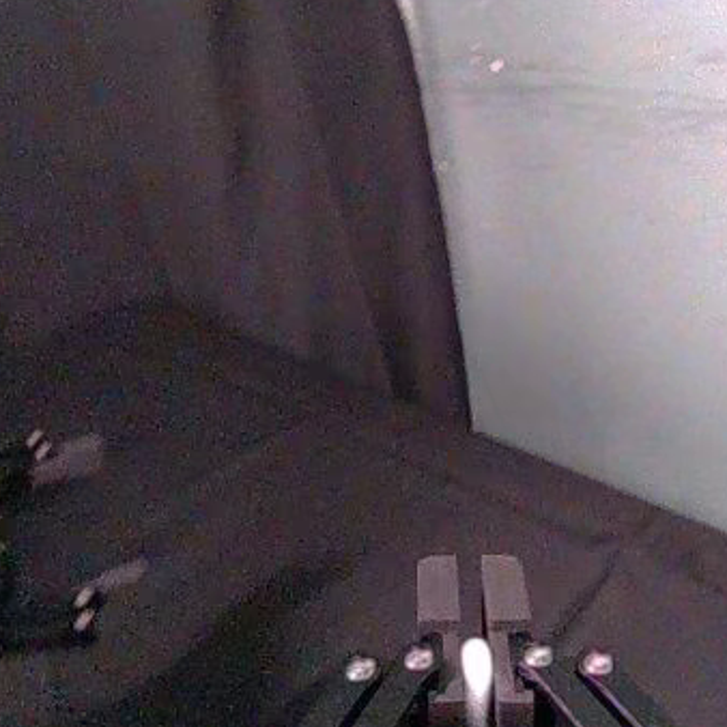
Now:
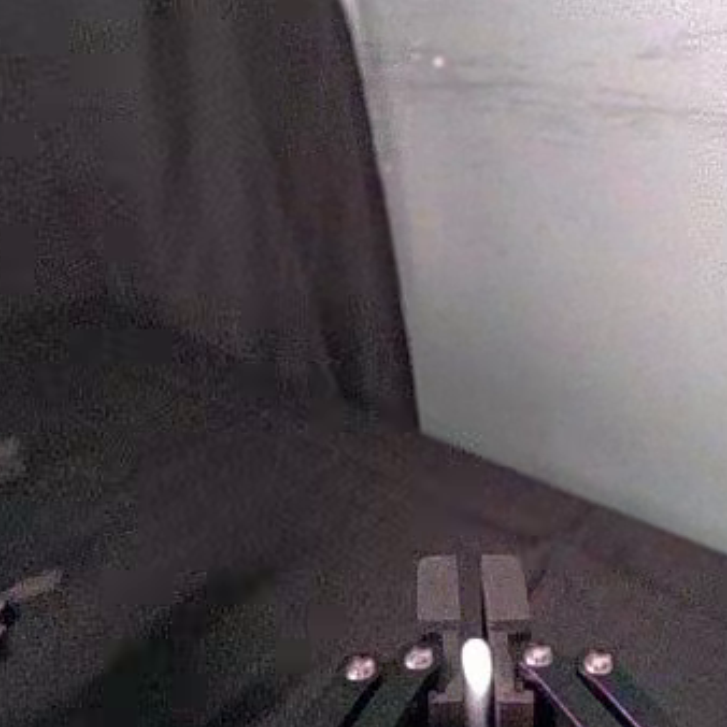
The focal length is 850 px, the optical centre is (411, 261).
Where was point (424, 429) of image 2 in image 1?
[479, 428]
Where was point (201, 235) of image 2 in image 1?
[261, 235]
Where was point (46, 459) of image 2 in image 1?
[118, 452]
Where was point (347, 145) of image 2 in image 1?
[404, 147]
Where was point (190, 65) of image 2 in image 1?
[252, 69]
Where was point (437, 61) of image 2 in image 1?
[495, 65]
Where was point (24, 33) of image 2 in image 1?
[95, 40]
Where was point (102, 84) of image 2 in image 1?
[168, 89]
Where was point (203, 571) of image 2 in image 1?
[274, 563]
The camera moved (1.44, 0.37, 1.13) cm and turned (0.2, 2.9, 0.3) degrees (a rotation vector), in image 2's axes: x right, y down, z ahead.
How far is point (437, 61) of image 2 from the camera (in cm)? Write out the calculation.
In image 1: (495, 65)
Lens distortion: small
Without the rotation = (495, 65) rotated by (-0.2, -2.9, -0.3) degrees = (451, 69)
Parallax in x = 451 − 437 = 14 px
Pixels from centre = 451 − 411 = 40 px
Depth = (focal length × move right − pixels from centre × move ahead) / parallax = (850 × 1.44 − 40 × 1.13) / 14 = (1224 − 45.2) / 14 = 1178.8 / 14 = 84.2 cm
